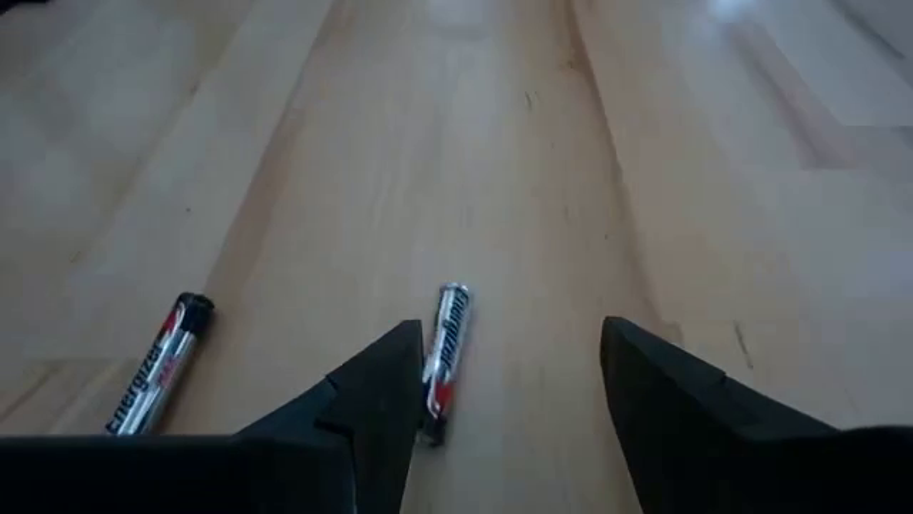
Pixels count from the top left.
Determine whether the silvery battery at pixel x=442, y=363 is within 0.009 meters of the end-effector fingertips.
No
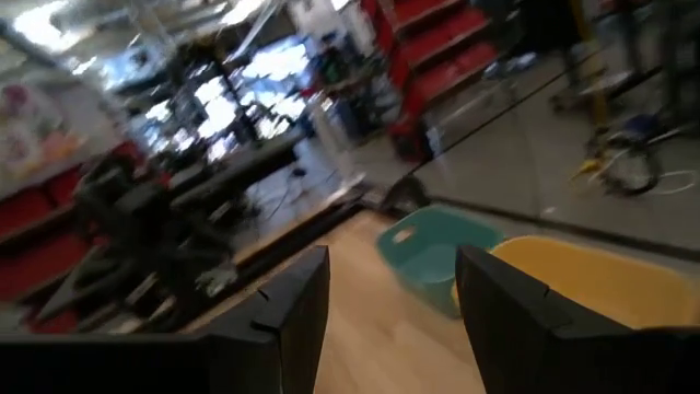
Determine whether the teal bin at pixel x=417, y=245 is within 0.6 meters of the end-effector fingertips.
Yes
